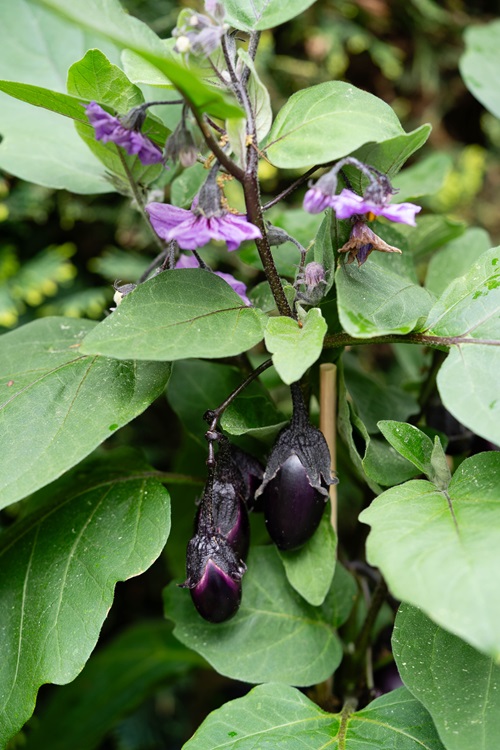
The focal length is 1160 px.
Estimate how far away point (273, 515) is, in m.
0.509
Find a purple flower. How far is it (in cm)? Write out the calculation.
Position in the image: (357, 202)
Edge pixels: (306, 193), (417, 213)
Size in the image = √((417 - 306)² + (213 - 193)²) = 113 px
Actual size ≈ 4.5 cm
Distance = focal length × actual size / size in the image = 1160 × 4.5 / 113 = 46.2 cm
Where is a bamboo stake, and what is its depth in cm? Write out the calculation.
Position in the image: (329, 421)
Edge pixels: (327, 363), (335, 531)
Size in the image = √((335 - 327)² + (531 - 363)²) = 168 px
Actual size ≈ 7.9 cm
Distance = focal length × actual size / size in the image = 1160 × 7.9 / 168 = 54.5 cm
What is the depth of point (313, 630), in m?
0.561
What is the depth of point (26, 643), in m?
0.509
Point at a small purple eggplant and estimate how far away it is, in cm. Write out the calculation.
Position in the image: (297, 479)
Edge pixels: (287, 549), (297, 383)
Size in the image = √((297 - 287)² + (549 - 383)²) = 166 px
Actual size ≈ 7.3 cm
Distance = focal length × actual size / size in the image = 1160 × 7.3 / 166 = 51.0 cm
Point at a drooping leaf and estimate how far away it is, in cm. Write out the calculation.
Position in the image: (265, 629)
Edge pixels: (165, 613), (337, 639)
Size in the image = √((337 - 165)² + (639 - 613)²) = 174 px
Actual size ≈ 8.3 cm
Distance = focal length × actual size / size in the image = 1160 × 8.3 / 174 = 55.3 cm
